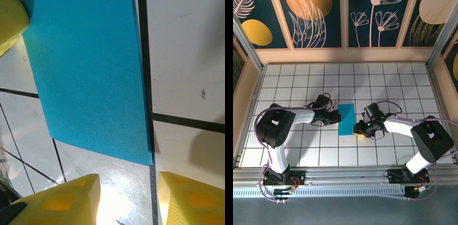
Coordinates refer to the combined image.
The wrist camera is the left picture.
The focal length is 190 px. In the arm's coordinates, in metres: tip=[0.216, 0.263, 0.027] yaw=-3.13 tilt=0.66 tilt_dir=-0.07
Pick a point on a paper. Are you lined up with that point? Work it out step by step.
Paper: at (86, 79)
Where the gripper would land if it went straight down: (146, 165)
Error right in the image ≈ -0.040 m
Error up in the image ≈ 0.044 m
Image right, in the arm's axes = (cos(yaw), sin(yaw)) = (cos(-3.13), sin(-3.13)) = (-1.000, -0.012)
Image up, in the arm's axes = (-sin(yaw), cos(yaw)) = (0.012, -1.000)
Move = error right * image right + error up * image up = -0.040 * (-1.000, -0.012) + 0.044 * (0.012, -1.000) = (0.041, -0.044) m
New position = tip + move = (0.216, 0.263) + (0.041, -0.044) = (0.257, 0.219) m
Length of the move = sqrt(0.041^2 + (-0.044)^2) = 0.060 m
Lined up (within 0.02 m)? 0.060 >= 0.02, so no
